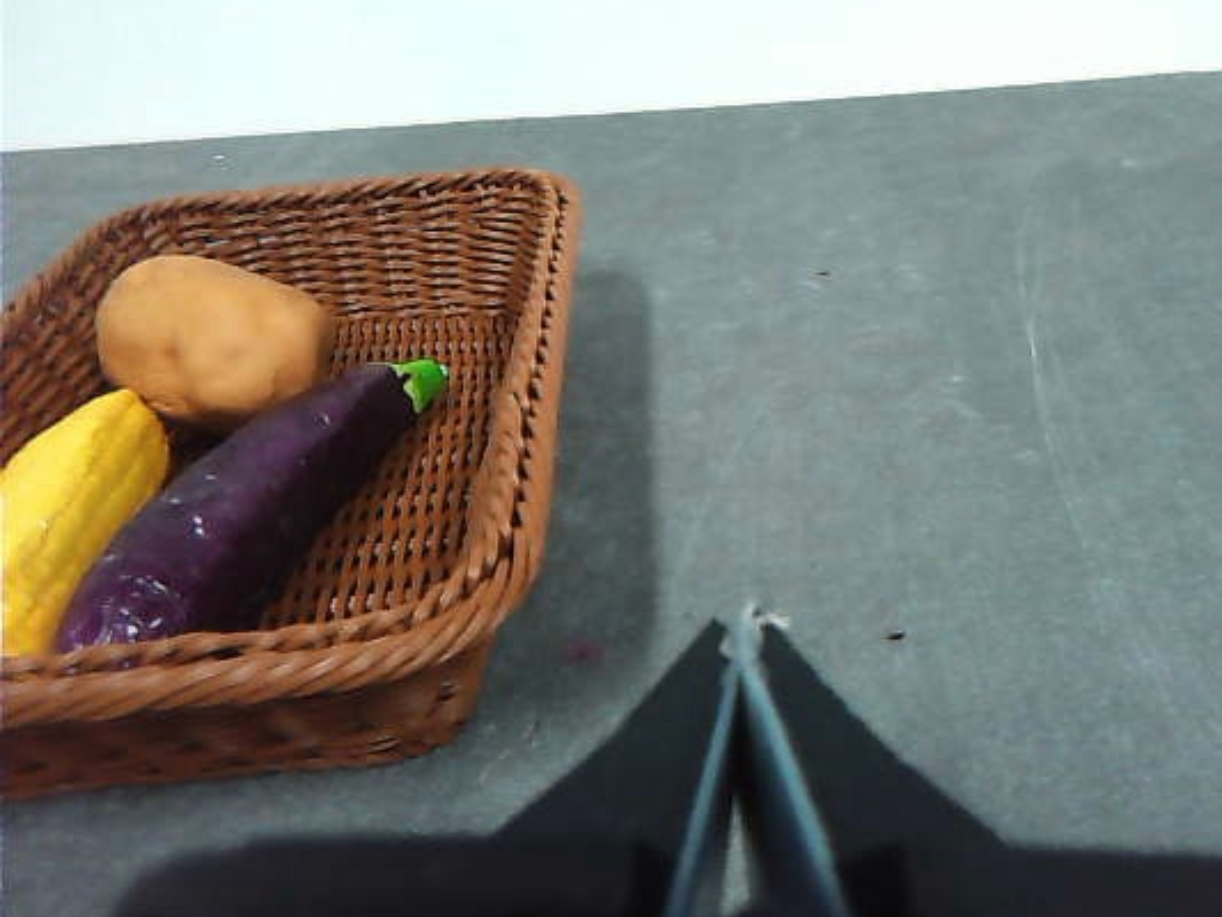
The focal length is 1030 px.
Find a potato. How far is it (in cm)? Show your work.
Position in the image: (209, 338)
Endpoints: (97, 306), (316, 379)
Apparent size = √((316 - 97)² + (379 - 306)²) = 231 px
Physical size ≈ 7.8 cm
Distance = focal length · physical size / apparent size = 1030 · 7.8 / 231 = 34.8 cm
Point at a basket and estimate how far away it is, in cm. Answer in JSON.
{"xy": [535, 388], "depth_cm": 29.7}
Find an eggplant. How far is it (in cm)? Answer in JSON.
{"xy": [228, 514], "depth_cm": 27.5}
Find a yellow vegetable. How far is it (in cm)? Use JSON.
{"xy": [67, 514], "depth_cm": 28.0}
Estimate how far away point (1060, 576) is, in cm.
31.2
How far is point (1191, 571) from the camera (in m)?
0.312
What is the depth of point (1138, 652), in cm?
28.6
